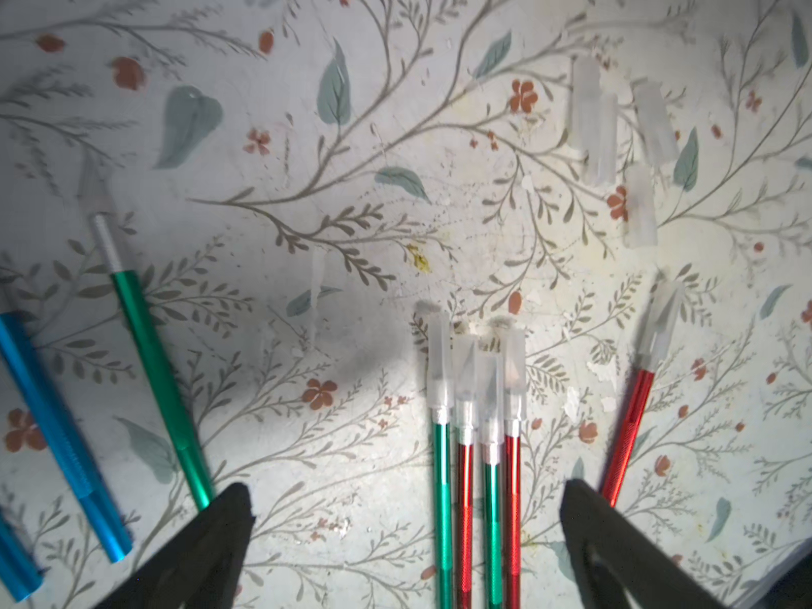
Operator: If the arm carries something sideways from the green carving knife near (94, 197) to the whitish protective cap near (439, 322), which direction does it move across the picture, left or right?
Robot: Right
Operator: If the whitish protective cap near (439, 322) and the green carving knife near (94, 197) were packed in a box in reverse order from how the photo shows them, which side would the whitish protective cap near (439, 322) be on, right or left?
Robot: Left
